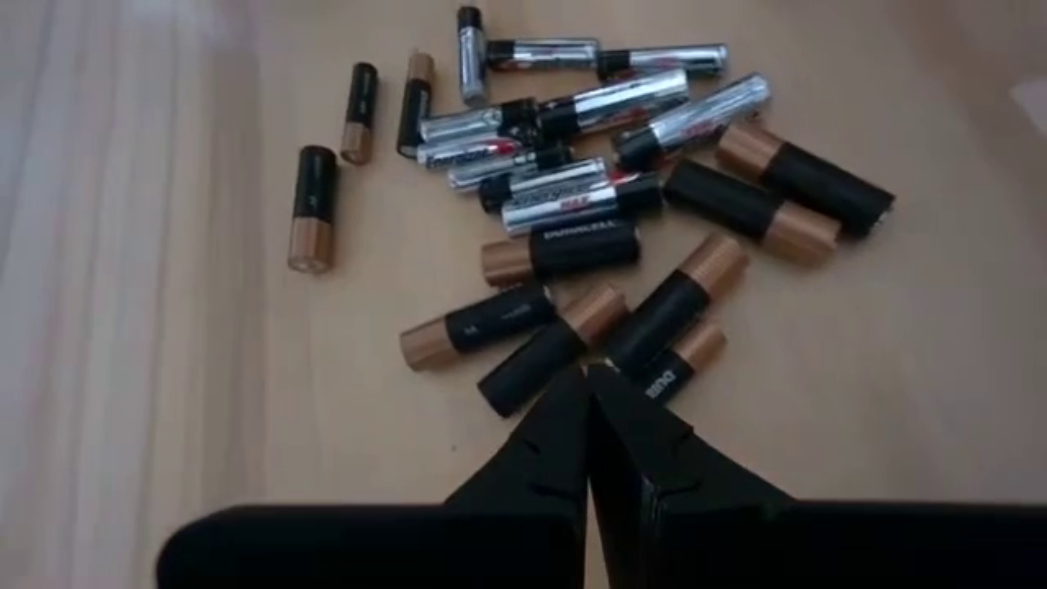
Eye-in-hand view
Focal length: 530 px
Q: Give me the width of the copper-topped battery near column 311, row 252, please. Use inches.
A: 0.6 in
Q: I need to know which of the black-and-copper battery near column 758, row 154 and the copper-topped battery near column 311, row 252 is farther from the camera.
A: the copper-topped battery
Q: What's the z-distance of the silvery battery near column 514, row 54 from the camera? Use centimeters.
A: 19.7 cm
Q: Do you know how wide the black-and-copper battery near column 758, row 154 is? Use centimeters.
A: 1.3 cm
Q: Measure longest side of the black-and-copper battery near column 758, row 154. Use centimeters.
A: 4.9 cm
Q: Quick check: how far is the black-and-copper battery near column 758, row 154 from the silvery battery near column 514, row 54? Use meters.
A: 0.097 m
